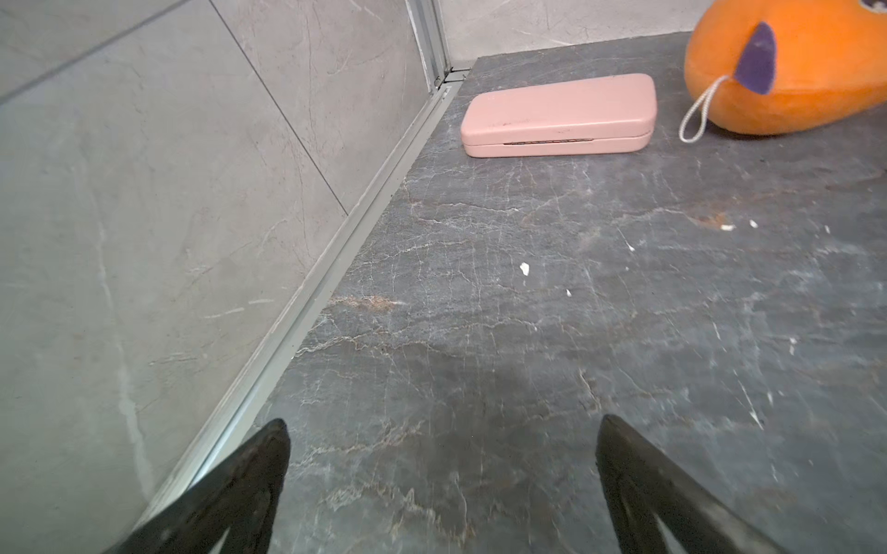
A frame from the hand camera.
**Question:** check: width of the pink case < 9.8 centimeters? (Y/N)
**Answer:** Y

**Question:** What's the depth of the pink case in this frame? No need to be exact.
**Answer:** ~26 centimeters

